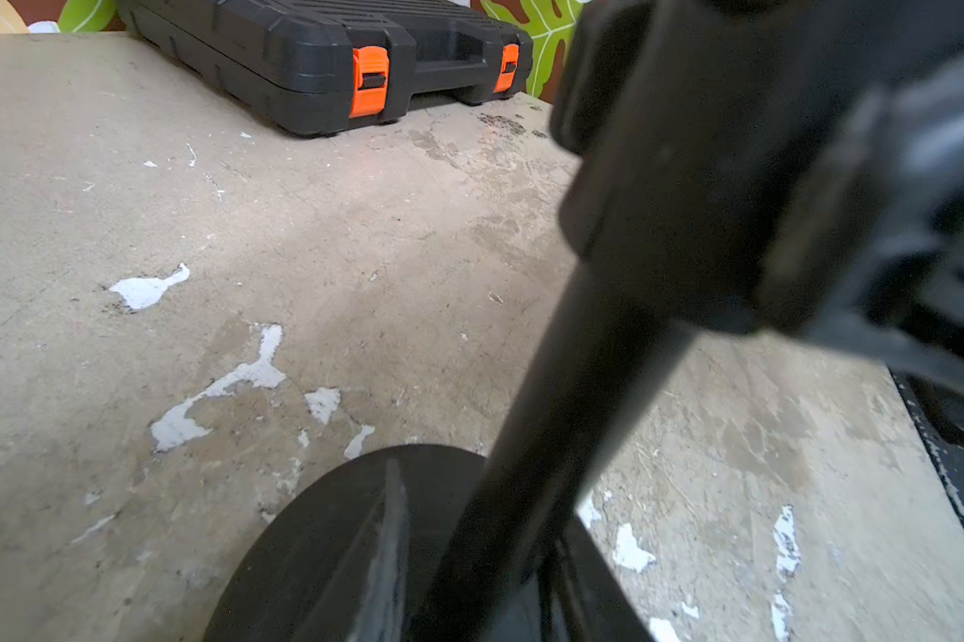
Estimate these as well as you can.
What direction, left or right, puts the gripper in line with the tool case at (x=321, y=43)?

Looks like left.

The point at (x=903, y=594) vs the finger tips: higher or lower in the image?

In the image, the point at (x=903, y=594) appears lower than the finger tips.

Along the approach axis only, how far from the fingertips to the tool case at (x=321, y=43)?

That'd be 0.274 m.

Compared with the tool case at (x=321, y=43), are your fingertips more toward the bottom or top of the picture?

The fingertips are nearer the bottom of the picture than the tool case at (x=321, y=43).

